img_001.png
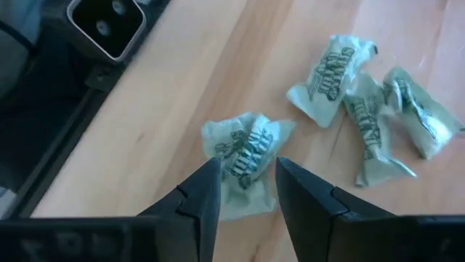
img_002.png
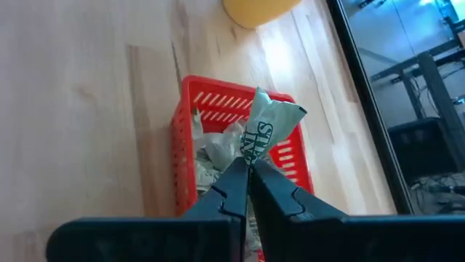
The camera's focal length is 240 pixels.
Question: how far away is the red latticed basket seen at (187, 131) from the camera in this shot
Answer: 0.151 m

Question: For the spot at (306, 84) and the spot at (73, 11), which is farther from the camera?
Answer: the spot at (306, 84)

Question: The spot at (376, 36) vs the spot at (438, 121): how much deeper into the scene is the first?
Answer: 0.955 m

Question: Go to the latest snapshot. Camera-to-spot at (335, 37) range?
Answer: 0.457 m

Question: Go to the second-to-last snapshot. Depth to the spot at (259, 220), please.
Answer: 0.116 m

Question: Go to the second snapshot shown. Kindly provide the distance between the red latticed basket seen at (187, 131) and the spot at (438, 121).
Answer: 2.716 m

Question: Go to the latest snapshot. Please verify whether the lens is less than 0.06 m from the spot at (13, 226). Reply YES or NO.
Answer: NO

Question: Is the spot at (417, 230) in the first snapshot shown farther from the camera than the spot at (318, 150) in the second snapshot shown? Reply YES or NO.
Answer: NO

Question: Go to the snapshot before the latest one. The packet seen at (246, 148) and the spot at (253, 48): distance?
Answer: 0.077 m

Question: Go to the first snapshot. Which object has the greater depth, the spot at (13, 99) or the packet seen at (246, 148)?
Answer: the spot at (13, 99)

